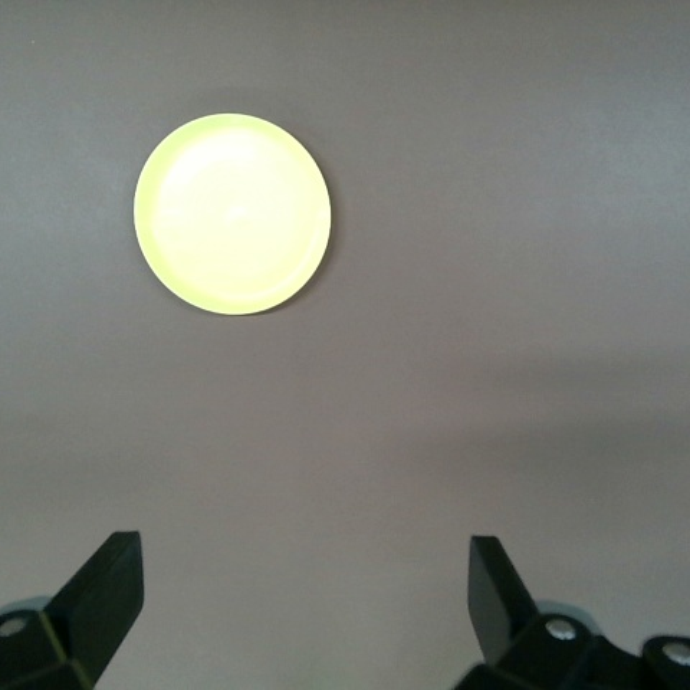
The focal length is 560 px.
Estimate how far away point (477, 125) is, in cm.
52.3
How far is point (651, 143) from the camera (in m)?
0.526
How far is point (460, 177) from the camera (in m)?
0.531
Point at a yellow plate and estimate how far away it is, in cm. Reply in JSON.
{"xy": [232, 197], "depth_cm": 52.6}
